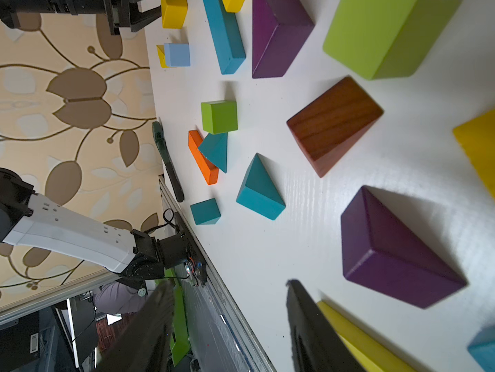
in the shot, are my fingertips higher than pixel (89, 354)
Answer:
Yes
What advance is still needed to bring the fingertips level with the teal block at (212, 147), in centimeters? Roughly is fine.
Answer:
20 centimeters
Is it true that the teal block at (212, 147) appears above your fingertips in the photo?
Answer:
Yes
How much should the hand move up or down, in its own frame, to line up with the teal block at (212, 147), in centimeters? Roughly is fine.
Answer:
2 centimeters down
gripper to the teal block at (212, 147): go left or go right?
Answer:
Left
